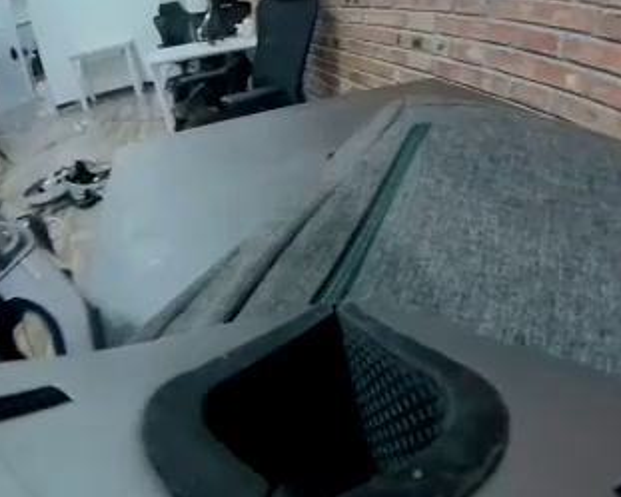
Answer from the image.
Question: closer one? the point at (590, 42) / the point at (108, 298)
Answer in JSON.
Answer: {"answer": "point at (108, 298)"}

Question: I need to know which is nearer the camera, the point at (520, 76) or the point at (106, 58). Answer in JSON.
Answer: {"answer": "point at (520, 76)"}

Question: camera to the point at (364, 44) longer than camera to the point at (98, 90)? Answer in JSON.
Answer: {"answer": false}

